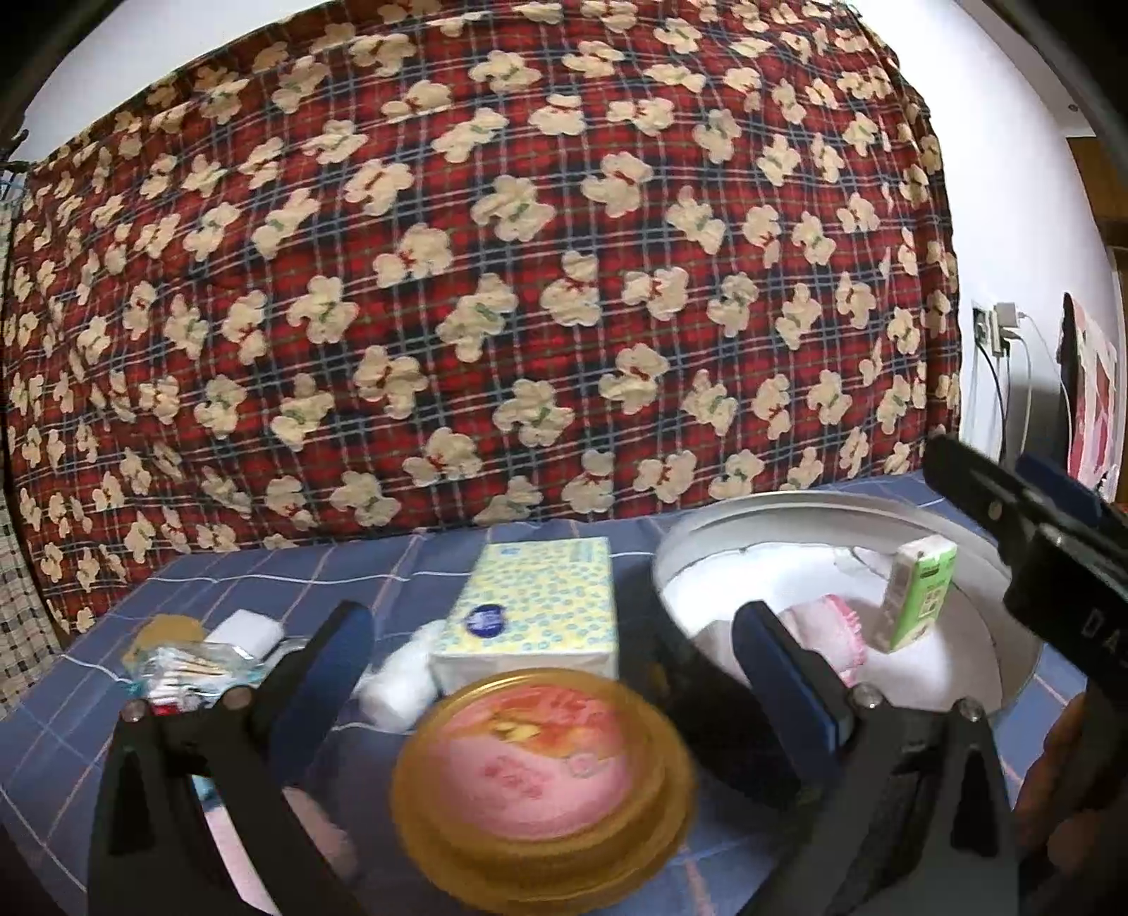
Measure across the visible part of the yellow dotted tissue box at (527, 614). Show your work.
Real size ≈ 9.3 cm
Opposite edges: (446, 621), (614, 608)
Apparent size = √((614 − 446)² + (621 − 608)²) = 169 px
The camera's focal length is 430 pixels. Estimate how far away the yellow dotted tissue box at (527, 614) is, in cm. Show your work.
Depth = focal length × real size / apparent size = 430 × 9.3 / 169 = 23.7 cm
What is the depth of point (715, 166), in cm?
36.7
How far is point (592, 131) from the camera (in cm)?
33.5
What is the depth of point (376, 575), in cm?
38.0
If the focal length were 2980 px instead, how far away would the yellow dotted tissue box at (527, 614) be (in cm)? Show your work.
Depth = focal length × real size / apparent size = 2980 × 9.3 / 169 = 164.0 cm
